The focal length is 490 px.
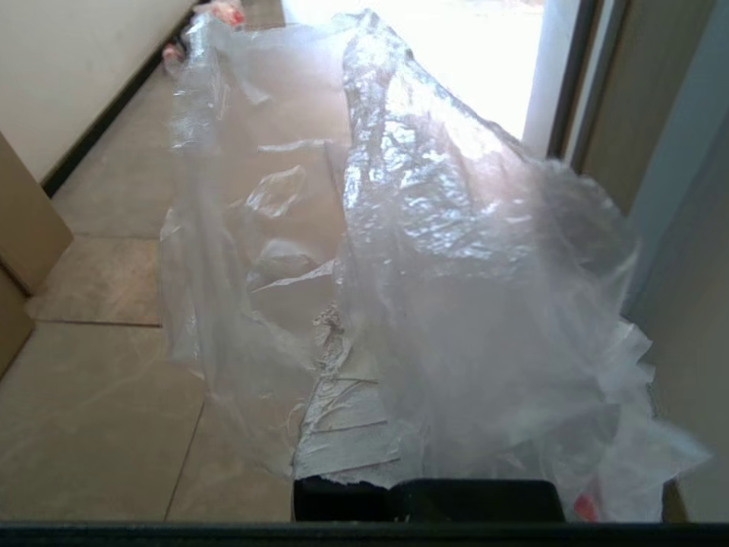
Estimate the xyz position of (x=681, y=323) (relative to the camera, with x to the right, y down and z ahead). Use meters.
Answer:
(0.400, 0.063, 0.619)

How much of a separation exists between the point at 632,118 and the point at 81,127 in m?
1.420

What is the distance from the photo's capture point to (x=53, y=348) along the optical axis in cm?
93.0

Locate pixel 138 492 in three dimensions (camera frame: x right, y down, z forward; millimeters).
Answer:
(-342, 332, 730)

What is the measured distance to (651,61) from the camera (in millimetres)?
494

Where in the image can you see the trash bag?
[446,289]

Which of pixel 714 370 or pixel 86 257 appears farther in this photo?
pixel 86 257

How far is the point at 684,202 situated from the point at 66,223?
1.271m

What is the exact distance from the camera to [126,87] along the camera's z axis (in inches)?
62.74

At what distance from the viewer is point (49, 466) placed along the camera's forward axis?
0.768m

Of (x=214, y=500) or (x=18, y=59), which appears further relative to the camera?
(x=18, y=59)

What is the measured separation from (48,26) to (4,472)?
43.88 inches

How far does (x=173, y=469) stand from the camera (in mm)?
751

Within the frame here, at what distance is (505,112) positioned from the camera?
1367 millimetres

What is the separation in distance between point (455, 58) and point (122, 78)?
1.092m

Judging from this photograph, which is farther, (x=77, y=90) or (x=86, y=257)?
(x=77, y=90)

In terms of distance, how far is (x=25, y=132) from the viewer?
3.923 ft

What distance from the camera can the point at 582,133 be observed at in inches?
22.45
